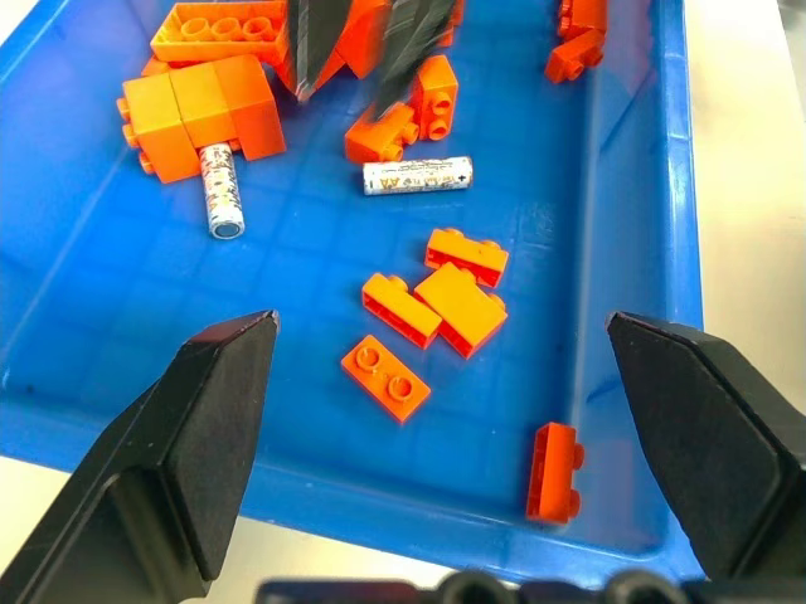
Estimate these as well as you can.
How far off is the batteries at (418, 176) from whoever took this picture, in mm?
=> 204mm
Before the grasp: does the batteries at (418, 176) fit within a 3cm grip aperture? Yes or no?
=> yes
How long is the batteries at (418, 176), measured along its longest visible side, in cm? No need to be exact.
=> 5cm
